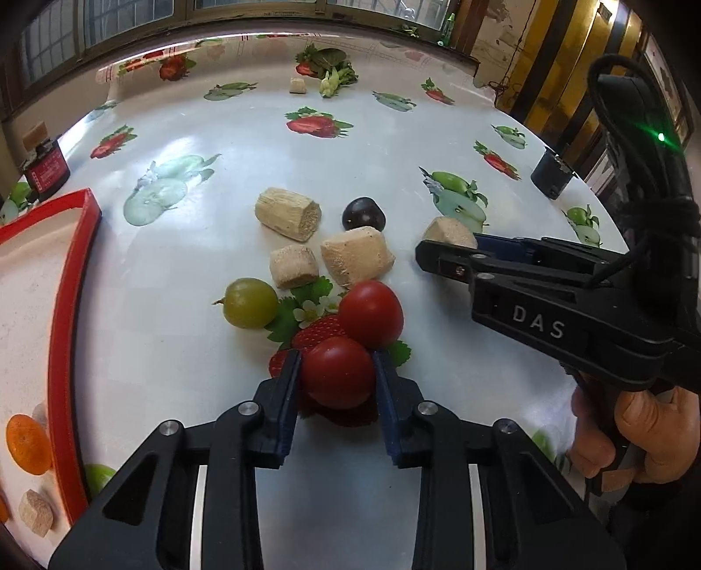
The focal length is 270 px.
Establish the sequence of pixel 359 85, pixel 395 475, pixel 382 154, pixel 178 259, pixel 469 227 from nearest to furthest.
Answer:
pixel 395 475
pixel 178 259
pixel 469 227
pixel 382 154
pixel 359 85

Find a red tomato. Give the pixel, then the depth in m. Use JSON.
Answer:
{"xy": [338, 373], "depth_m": 0.104}

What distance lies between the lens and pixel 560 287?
7.5 cm

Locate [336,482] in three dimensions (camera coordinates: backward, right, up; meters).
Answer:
(-0.103, 0.000, -0.091)

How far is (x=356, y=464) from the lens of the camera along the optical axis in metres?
0.109

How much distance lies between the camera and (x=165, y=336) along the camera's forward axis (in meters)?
0.124

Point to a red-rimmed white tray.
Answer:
[66,306]

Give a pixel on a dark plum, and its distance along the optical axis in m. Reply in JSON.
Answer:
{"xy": [364, 214], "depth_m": 0.165}

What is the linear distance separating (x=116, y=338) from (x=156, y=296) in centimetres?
3.7

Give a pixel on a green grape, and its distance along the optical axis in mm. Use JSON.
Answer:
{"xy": [250, 302], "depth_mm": 122}

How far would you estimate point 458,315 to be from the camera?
0.534ft

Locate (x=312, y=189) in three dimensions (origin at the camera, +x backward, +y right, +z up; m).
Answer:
(-0.200, -0.019, 0.077)

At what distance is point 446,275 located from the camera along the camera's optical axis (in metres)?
0.145

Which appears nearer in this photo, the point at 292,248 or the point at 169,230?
the point at 292,248

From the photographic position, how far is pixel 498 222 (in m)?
0.228

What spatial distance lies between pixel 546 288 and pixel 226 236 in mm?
176

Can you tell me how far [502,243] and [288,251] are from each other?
13.2cm

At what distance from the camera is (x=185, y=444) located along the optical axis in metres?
0.063

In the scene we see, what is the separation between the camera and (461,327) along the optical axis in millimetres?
158

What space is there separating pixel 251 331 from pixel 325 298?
46 millimetres

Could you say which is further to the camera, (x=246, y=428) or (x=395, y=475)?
(x=395, y=475)
